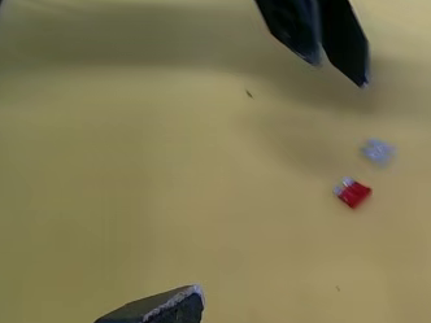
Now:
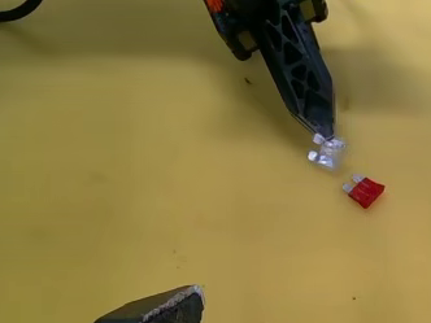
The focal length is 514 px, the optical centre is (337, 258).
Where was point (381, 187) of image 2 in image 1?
[367, 189]
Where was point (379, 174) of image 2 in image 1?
[367, 177]
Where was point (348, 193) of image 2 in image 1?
[337, 195]
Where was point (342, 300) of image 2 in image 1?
[326, 289]
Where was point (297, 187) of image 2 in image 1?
[290, 189]
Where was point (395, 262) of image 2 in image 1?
[377, 256]
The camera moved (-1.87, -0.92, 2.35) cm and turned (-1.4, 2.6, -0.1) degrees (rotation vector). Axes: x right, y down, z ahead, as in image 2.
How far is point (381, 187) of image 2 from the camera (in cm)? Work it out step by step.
Same point in image 1: (367, 189)
Lens distortion: small
Corrected for the turn = (367, 189) rotated by (1.4, -2.6, 0.1) degrees = (344, 176)
Shift in x = 344 - 381 = -37 px
Pixels from centre = 344 - 337 = 7 px
Depth = (focal length * move right - pixels from centre * move ahead) / shift = (514 * (-1.87) - 7 * 2.35) / (-37) = (-961.18 - 16.45) / (-37) = -977.63 / (-37) = 26.4 cm
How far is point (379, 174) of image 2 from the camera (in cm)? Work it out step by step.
Same point in image 1: (367, 177)
Lens distortion: small
Corrected for the turn = (367, 177) rotated by (1.4, -2.6, 0.1) degrees = (344, 164)
Shift in x = 344 - 379 = -35 px
Pixels from centre = 344 - 337 = 7 px
Depth = (focal length * move right - pixels from centre * move ahead) / shift = (514 * (-1.87) - 7 * 2.35) / (-35) = (-961.18 - 16.45) / (-35) = -977.63 / (-35) = 27.9 cm
